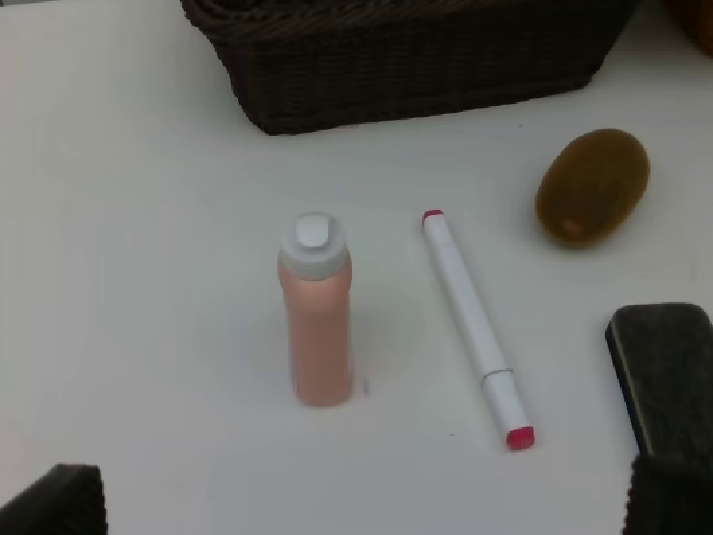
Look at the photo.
Operator: Counting pixel rows from the top of the image, which of the kiwi or the black eraser has the higher row index?
1. the black eraser 2. the kiwi
Robot: 1.
Operator: An arm moving in from the image's right side grabs the first object it reaches horizontally. Which is it, the pink bottle at (318, 315) or the black eraser?
1. the pink bottle 2. the black eraser
Robot: 2.
Operator: Suppose the pink bottle at (318, 315) is dragged straight away from the kiwi. Which way does it move in the camera's view, left or right?
1. right 2. left
Robot: 2.
